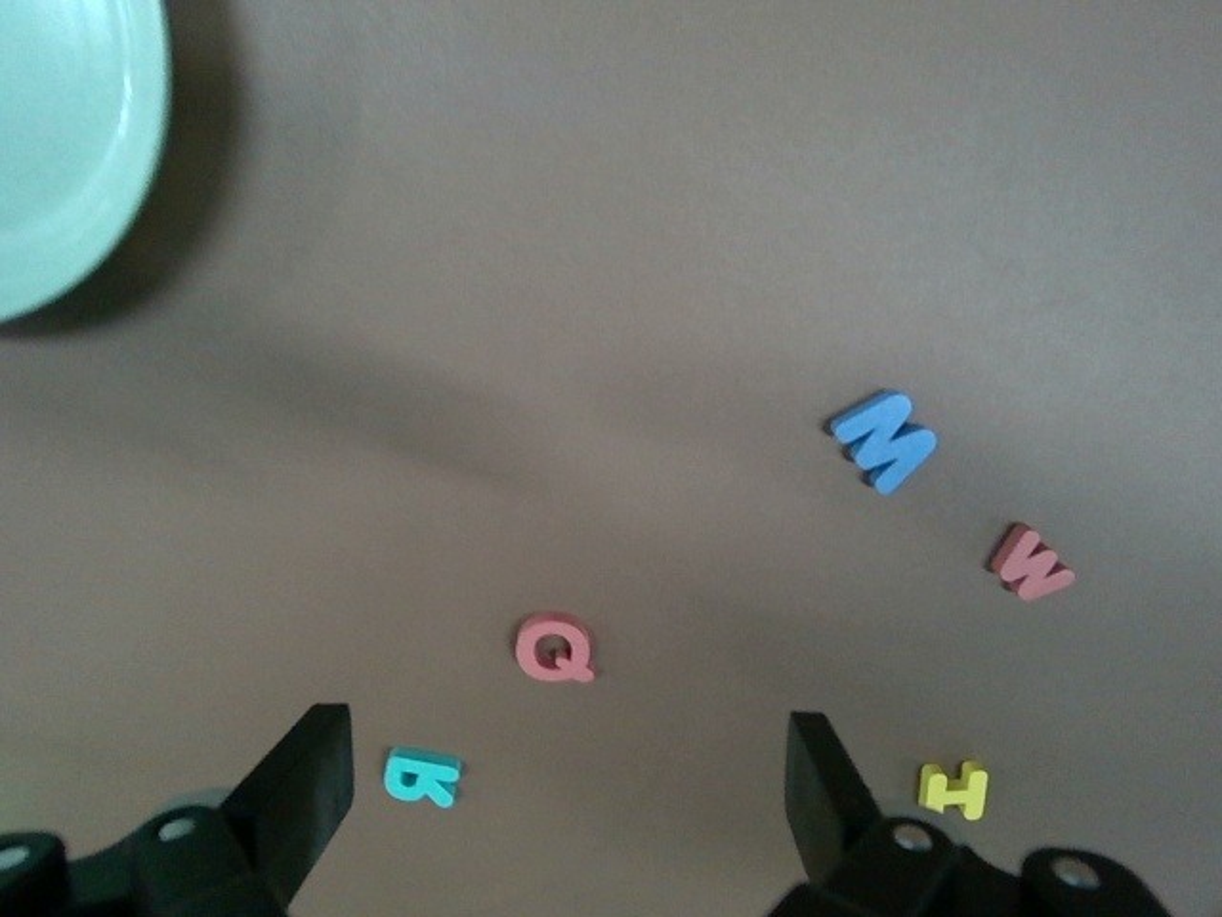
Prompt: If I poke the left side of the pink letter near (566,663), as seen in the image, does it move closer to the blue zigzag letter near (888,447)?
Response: Yes

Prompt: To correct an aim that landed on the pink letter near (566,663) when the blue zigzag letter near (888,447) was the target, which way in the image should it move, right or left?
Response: Right

